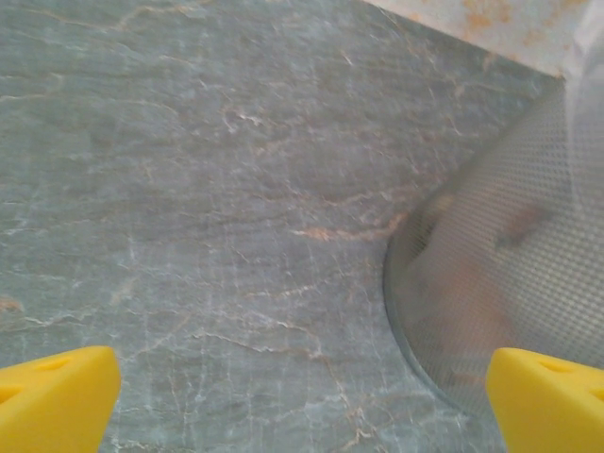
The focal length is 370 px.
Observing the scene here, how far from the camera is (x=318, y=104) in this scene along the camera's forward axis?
14.89 inches

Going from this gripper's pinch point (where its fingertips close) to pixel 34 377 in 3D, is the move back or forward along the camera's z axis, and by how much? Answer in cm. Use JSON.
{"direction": "back", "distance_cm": 2.1}

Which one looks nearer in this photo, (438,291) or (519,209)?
(519,209)

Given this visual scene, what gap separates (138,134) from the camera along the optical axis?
1.056ft

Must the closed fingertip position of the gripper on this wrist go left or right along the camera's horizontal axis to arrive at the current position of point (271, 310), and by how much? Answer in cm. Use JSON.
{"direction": "left", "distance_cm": 2.2}

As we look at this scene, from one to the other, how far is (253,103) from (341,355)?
245mm

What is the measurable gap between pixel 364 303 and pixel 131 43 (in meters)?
0.32

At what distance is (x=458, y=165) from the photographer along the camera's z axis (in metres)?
0.39

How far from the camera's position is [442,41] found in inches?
17.89

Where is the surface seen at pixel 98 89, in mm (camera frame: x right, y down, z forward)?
(-177, -123, 327)

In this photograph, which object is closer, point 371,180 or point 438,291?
point 438,291

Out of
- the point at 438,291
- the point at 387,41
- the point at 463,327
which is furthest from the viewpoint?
the point at 387,41

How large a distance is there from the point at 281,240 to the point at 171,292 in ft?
0.32

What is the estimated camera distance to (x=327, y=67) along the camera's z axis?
0.40 metres

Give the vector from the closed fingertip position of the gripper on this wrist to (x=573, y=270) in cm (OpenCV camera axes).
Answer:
(11.2, -1.7, 5.7)

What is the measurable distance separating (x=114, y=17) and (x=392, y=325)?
386mm

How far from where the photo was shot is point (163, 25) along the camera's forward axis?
0.37 m

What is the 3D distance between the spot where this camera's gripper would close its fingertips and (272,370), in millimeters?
205

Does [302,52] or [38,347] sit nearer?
[38,347]

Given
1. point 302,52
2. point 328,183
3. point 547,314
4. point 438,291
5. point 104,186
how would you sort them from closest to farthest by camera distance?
point 547,314, point 438,291, point 104,186, point 328,183, point 302,52

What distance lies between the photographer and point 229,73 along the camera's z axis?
36.6 centimetres

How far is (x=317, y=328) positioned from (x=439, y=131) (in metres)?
0.25

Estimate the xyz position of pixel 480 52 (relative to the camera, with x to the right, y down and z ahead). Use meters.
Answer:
(0.232, -0.221, 0.464)

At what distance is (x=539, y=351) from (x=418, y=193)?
21.8 cm

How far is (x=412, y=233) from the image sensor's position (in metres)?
0.30

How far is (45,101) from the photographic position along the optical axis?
31.2 cm

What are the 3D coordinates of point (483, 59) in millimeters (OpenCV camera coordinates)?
(234, -210, 461)
